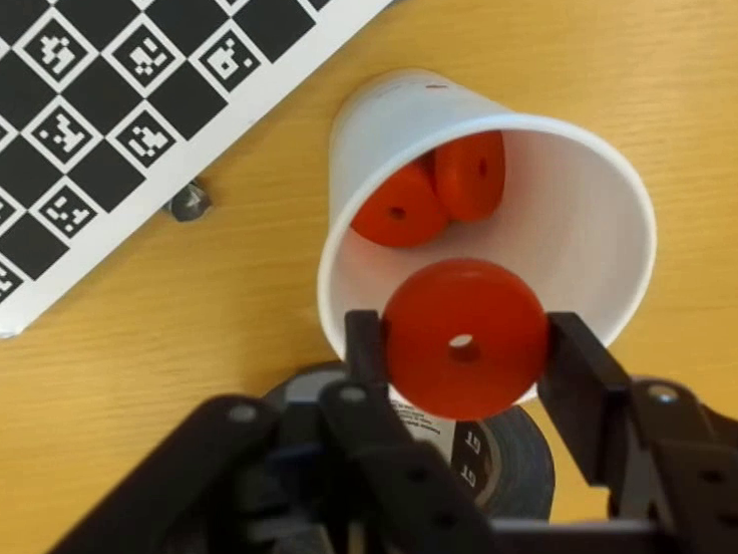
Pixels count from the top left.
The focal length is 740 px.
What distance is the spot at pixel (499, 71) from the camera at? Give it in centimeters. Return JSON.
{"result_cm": 27.9}

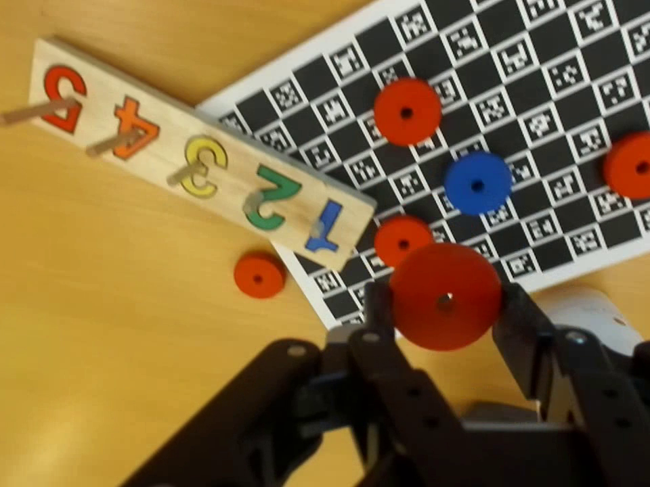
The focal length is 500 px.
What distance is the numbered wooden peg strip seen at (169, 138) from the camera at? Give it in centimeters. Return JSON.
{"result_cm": 29.9}

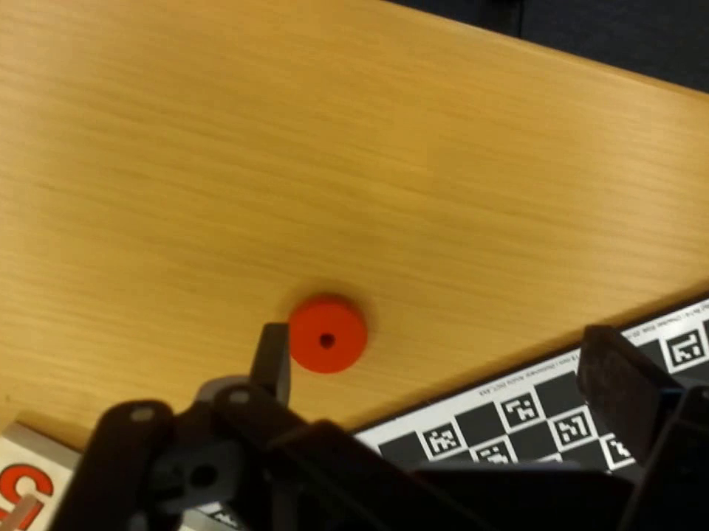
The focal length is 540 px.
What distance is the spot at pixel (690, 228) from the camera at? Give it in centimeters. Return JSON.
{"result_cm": 24.4}

